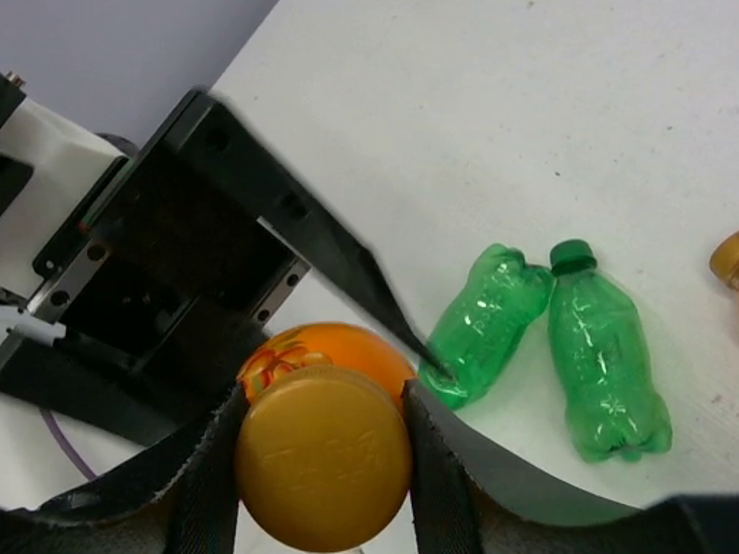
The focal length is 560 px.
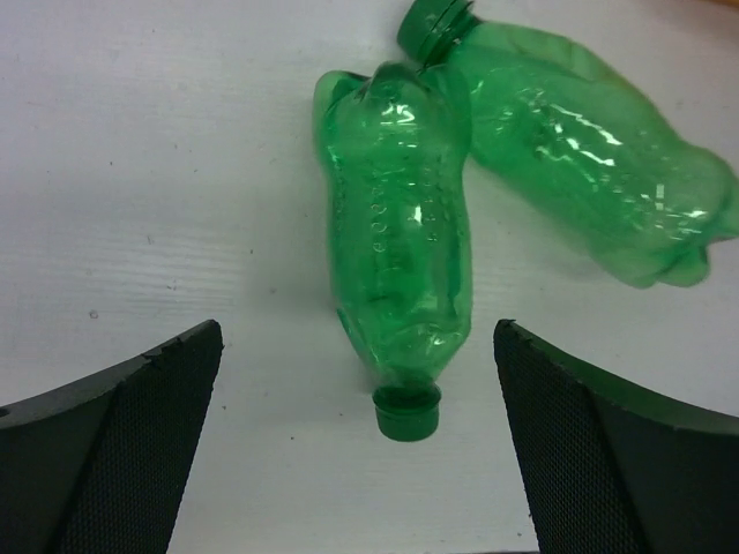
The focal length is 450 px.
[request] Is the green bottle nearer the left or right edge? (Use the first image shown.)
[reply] Right
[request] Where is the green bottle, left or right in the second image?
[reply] Right
